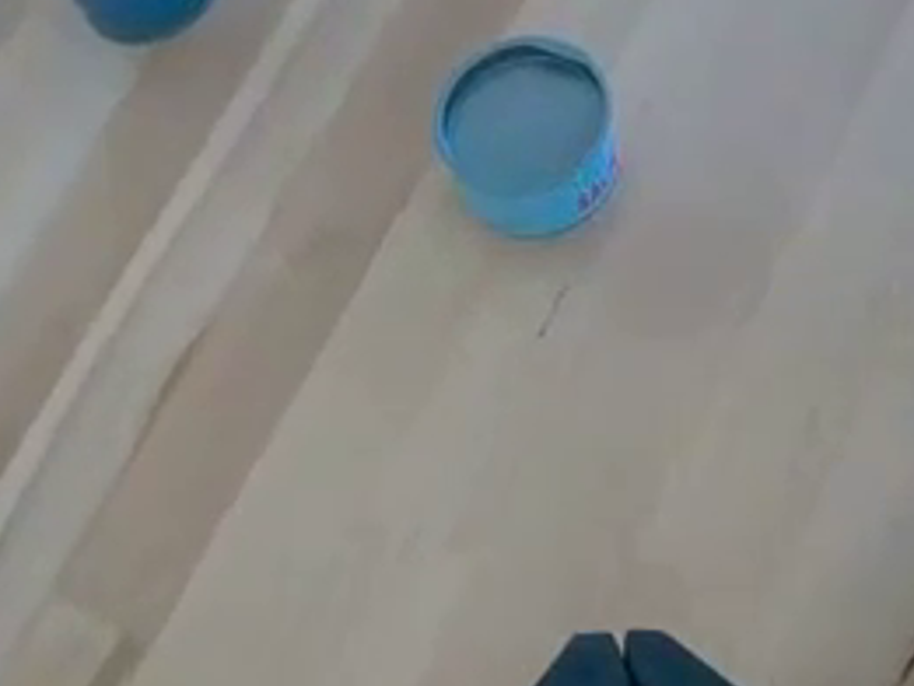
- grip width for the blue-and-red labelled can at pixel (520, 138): 2.5 inches
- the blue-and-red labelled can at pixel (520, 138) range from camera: 16.2 inches
